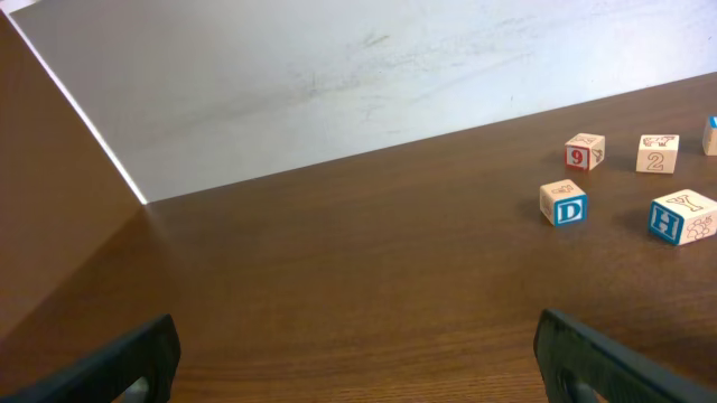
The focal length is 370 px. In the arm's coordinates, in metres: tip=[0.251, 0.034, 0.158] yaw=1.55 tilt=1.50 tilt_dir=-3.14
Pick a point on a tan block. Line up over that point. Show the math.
Tan block: at (658, 144)
Going straight down, the gripper lands: below the picture
Error right in the picture ≈ 0.274 m
Error up in the picture ≈ 0.279 m
Picture right, in the arm's axes = (cos(yaw), sin(yaw)) = (cos(1.55), sin(1.55)) = (0.021, 1.000)
Picture up, in the arm's axes = (-sin(yaw), cos(yaw)) = (-1.000, 0.021)
Move = error right × picture right + error up × picture up = 0.274 × (0.021, 1.000) + 0.279 × (-1.000, 0.021) = (-0.273, 0.280) m
New position = tip + move = (0.251, 0.034) + (-0.273, 0.280) = (-0.022, 0.314) m
Length of the move = √((-0.273)² + 0.280²) = 0.391 m
Already lined up (within 0.02 m)? 0.391 ≥ 0.02, so no
